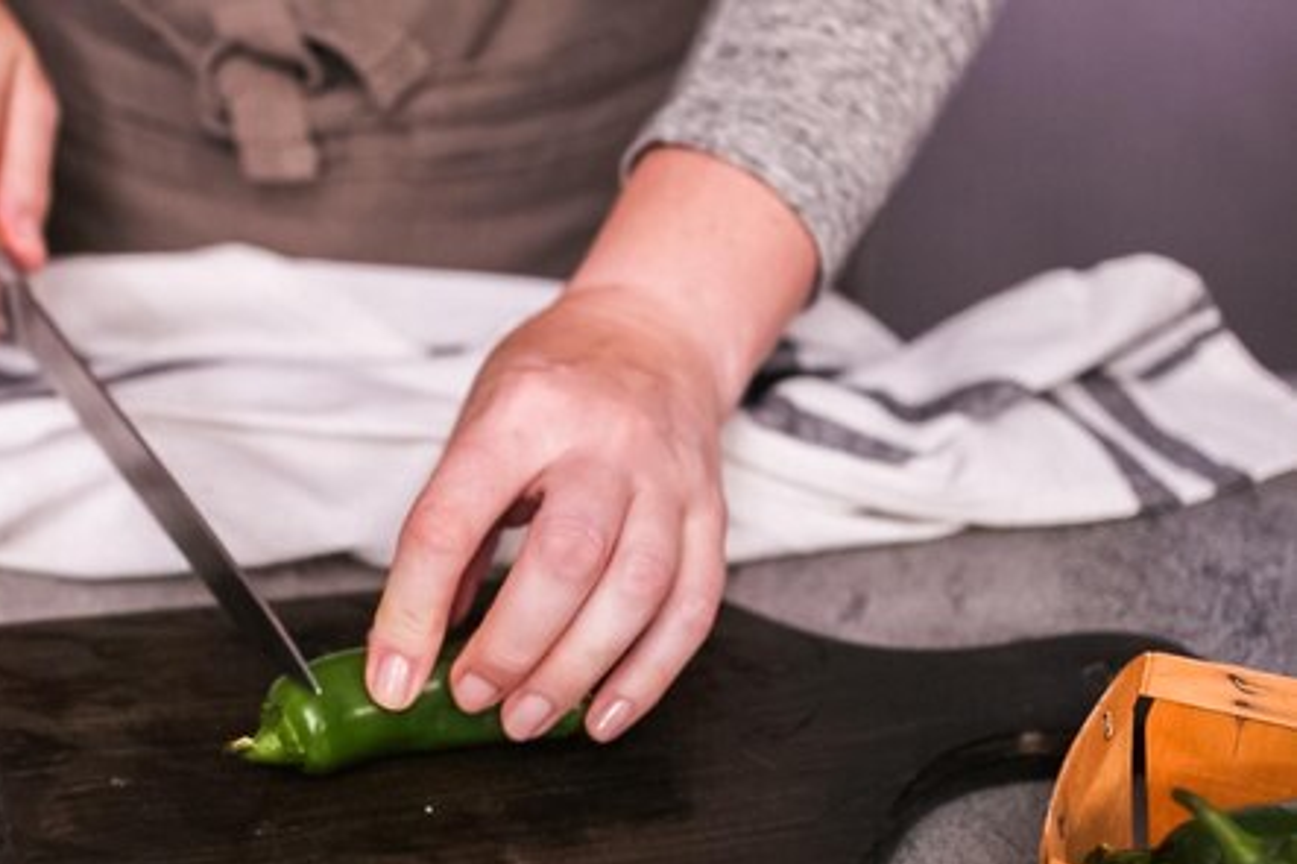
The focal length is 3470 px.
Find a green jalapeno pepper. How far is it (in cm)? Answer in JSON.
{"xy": [364, 721], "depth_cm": 98.5}
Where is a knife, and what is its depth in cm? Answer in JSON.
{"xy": [139, 461], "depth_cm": 106.2}
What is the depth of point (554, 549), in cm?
98.7
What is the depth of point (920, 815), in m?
1.018
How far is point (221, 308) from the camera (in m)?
1.230
